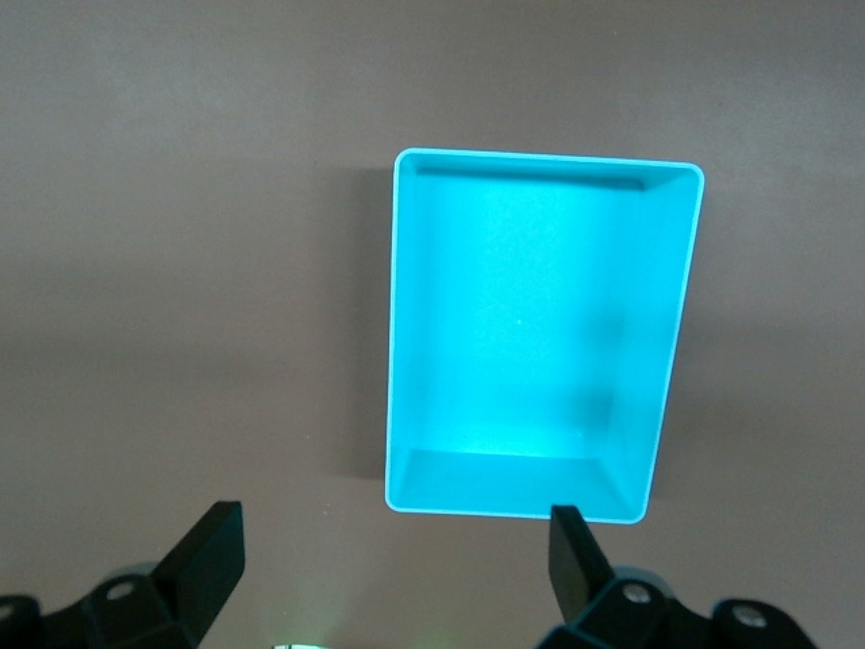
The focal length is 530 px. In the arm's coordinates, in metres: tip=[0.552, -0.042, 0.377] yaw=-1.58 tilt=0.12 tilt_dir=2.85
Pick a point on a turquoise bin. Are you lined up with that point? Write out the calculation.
Turquoise bin: at (538, 267)
Going straight down, the gripper lands at: (433, 298)
Error right in the picture ≈ 0.106 m
Error up in the picture ≈ 0.031 m
Picture right, in the arm's axes = (cos(yaw), sin(yaw)) = (cos(-1.58), sin(-1.58)) = (-0.009, -1.000)
Picture up, in the arm's axes = (-sin(yaw), cos(yaw)) = (1.000, -0.009)
Move = error right * picture right + error up * picture up = 0.106 * (-0.009, -1.000) + 0.031 * (1.000, -0.009) = (0.030, -0.106) m
Target = tip + move = (0.552, -0.042) + (0.030, -0.106) = (0.582, -0.148) m
Distance to move = sqrt(0.030^2 + (-0.106)^2) = 0.110 m
Lined up (within 0.02 m)? 0.110 >= 0.02, so no
